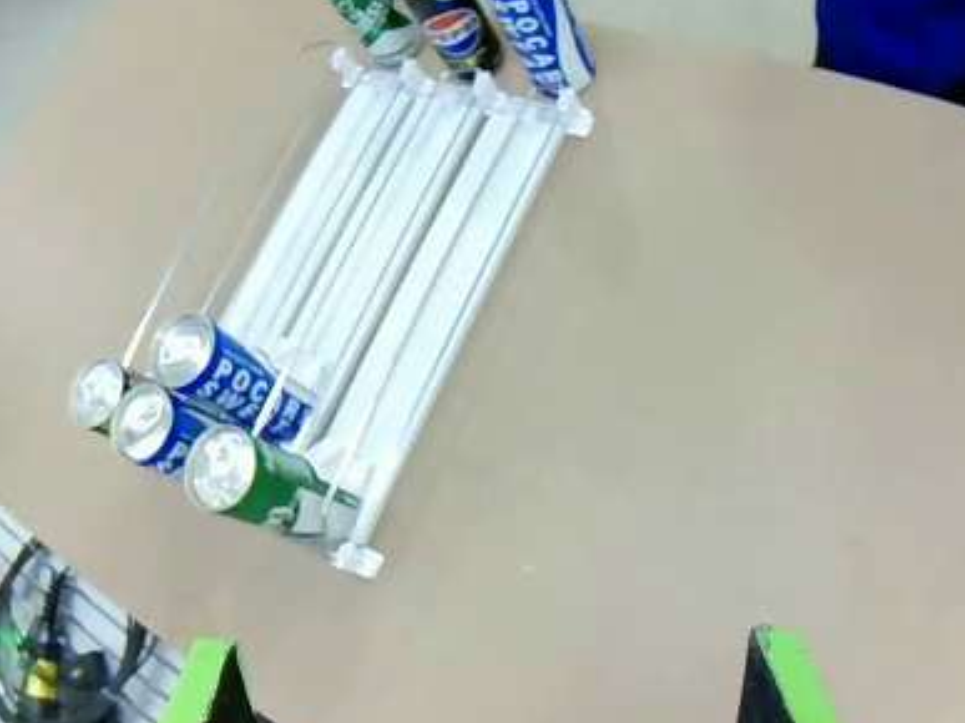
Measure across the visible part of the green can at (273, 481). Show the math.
True span ≈ 4.5 cm
Endpoints: (257, 521), (285, 452)
Apparent span = √((285 - 257)² + (521 - 452)²) = 74 px
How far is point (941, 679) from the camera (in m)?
0.470
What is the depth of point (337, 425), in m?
0.653
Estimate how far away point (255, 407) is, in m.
0.594
